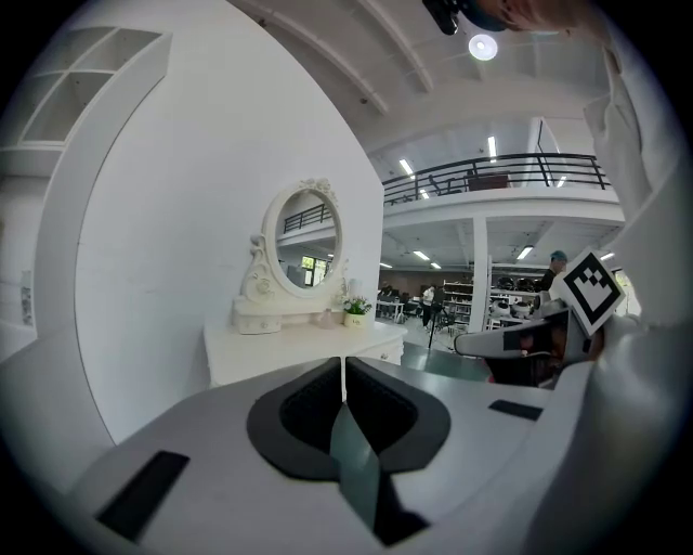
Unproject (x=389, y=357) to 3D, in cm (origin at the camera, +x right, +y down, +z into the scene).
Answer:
(22.9, 41.2, 78.7)

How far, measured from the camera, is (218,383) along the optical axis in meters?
0.25

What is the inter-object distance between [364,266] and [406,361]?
6.314ft

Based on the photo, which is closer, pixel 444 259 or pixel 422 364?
pixel 422 364

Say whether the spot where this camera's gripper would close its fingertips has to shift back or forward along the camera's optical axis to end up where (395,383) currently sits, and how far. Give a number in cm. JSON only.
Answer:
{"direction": "back", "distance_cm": 4.1}

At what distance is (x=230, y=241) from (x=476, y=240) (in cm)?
312.1

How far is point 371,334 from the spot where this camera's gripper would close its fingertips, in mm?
721

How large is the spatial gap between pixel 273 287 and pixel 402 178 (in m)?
3.92

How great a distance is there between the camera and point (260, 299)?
26.82 inches

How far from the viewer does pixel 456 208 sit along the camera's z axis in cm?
248.0

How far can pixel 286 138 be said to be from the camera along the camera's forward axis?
71.8 centimetres

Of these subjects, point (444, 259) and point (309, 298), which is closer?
point (309, 298)

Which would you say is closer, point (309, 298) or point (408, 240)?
point (309, 298)

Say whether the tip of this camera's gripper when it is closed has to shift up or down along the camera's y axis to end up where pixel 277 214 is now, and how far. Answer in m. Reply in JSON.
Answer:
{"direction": "up", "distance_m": 0.357}

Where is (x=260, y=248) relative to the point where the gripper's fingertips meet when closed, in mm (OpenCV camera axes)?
(-383, -183, 559)

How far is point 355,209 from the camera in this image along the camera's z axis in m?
1.17

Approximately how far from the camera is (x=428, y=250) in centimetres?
475.1

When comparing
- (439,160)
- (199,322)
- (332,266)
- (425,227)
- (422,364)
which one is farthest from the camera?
(439,160)

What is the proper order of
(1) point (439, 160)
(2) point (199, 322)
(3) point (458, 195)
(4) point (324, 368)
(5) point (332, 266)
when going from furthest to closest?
(1) point (439, 160) > (3) point (458, 195) > (5) point (332, 266) > (2) point (199, 322) > (4) point (324, 368)

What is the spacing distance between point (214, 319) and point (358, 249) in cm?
98.6

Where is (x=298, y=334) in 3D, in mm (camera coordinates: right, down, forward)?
(-200, 240, 661)

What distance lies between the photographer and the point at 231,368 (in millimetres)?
322

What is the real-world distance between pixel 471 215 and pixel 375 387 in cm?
328.3

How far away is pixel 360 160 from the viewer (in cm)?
121.5

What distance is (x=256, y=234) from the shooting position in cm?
66.7

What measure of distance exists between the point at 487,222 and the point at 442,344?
266.6 centimetres

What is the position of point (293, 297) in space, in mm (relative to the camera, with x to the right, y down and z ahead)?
(-264, 100, 816)
